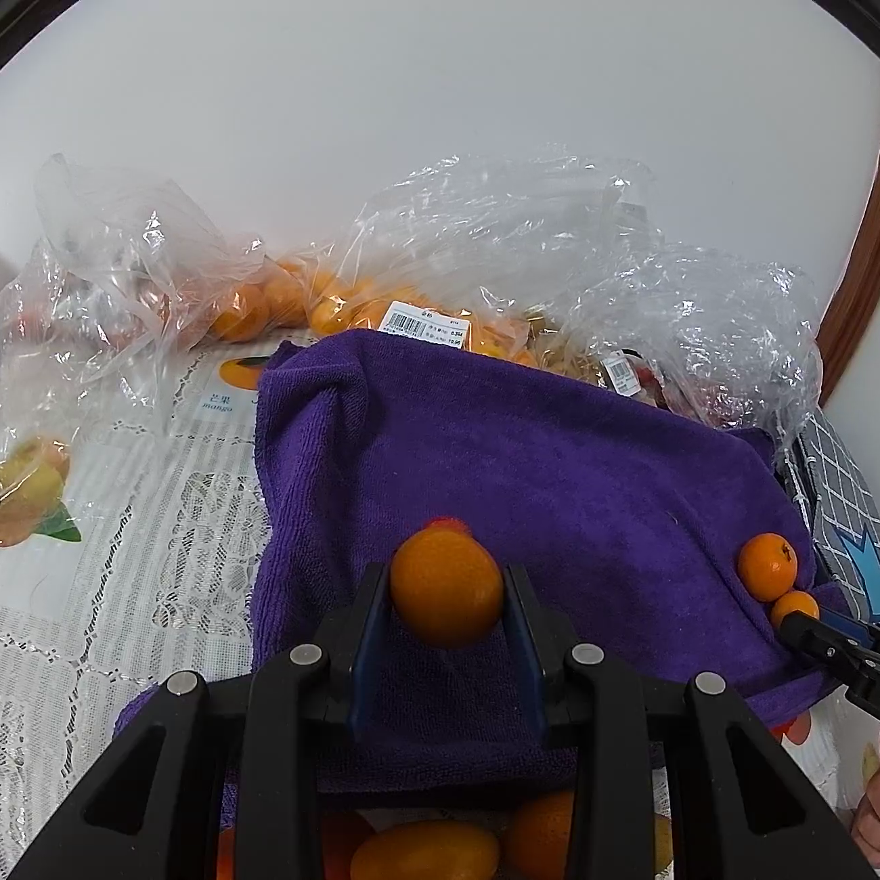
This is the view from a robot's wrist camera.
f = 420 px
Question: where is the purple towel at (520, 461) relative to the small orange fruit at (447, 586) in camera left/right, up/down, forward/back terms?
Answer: 4.2cm right, 3.4cm up, 12.7cm forward

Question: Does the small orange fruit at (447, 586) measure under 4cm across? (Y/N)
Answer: Y

